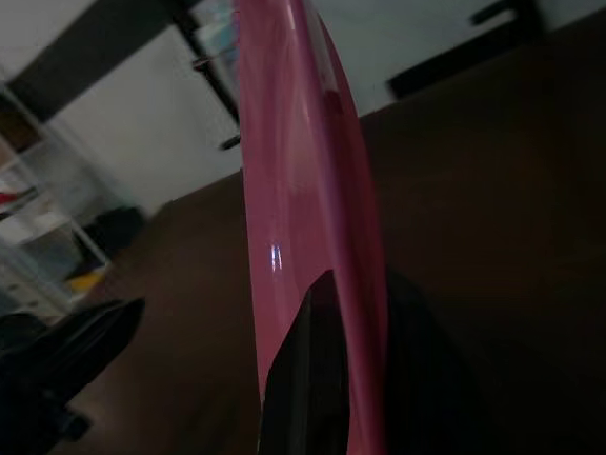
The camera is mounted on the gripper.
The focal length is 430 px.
[request] Of the two, the spot at pixel (82, 333) and the spot at pixel (361, 310), which one is farther back?
[reply] The spot at pixel (82, 333)
[request] What's the as-the-crow-flies distance from the spot at pixel (361, 310) to the spot at pixel (67, 397)?
[reply] 21.1 cm
[request] What distance is the spot at pixel (371, 371) from the camera at?
[reply] 6.6 cm
[request] Verify: the spot at pixel (350, 266) has smaller depth from the camera than the spot at pixel (67, 397).
[reply] Yes
[request] What's the range from the camera to the spot at pixel (114, 274)?
[reply] 70.3 cm
[request] please estimate depth for the spot at pixel (102, 310)
[reply] 25.2 cm
[request] What distance is there between the spot at pixel (114, 274) and the spot at pixel (350, 266)?
[reply] 71.4 cm
[request] I need the actual distance from the spot at pixel (102, 310) to the spot at pixel (371, 371), not the on-screen one.
[reply] 22.7 cm
